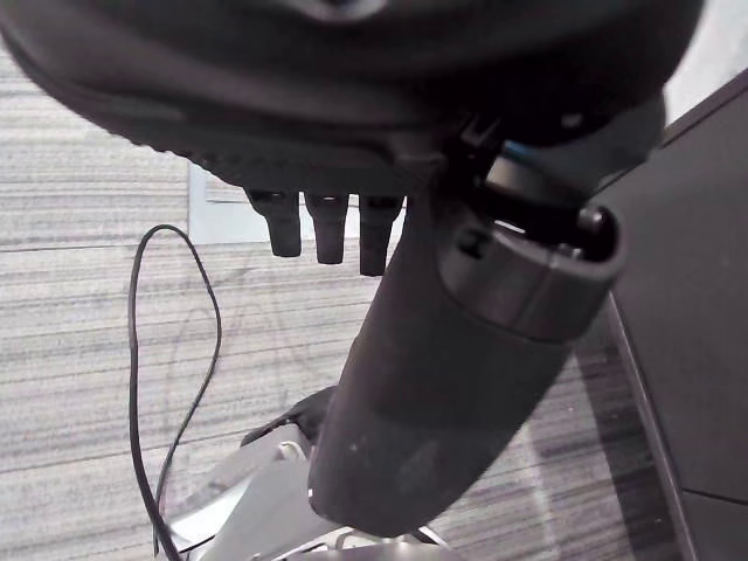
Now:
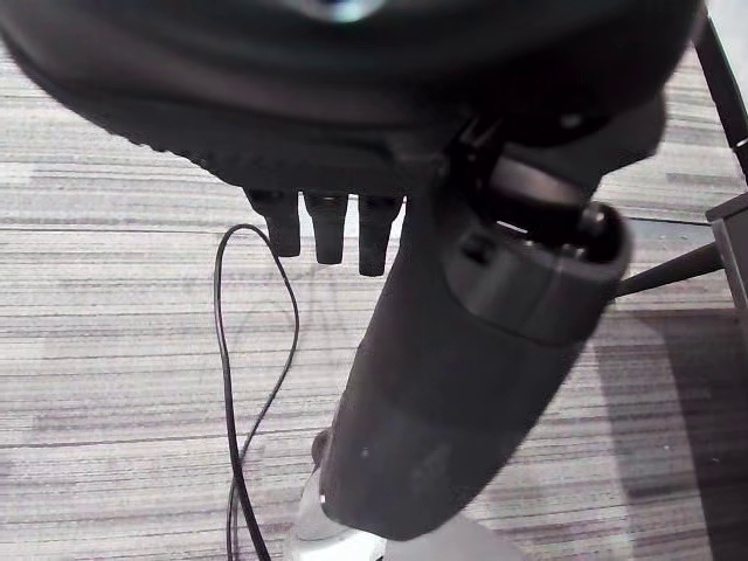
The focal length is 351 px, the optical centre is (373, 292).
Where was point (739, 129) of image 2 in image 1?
out of view
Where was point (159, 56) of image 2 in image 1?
on the gripper
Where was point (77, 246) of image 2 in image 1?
hidden
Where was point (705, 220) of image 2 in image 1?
out of view
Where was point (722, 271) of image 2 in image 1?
out of view
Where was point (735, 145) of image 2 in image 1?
out of view
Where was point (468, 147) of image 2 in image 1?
on the gripper
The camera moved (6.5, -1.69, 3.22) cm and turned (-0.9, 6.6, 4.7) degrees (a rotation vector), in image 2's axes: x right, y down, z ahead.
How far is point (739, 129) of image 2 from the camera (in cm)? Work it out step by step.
Match in image 1: out of view, so can't triangulate
Depth ≈ 59.6 cm
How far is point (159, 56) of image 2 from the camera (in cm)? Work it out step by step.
Match in image 1: it moves with the camera, so can't triangulate
Depth ≈ 4.3 cm
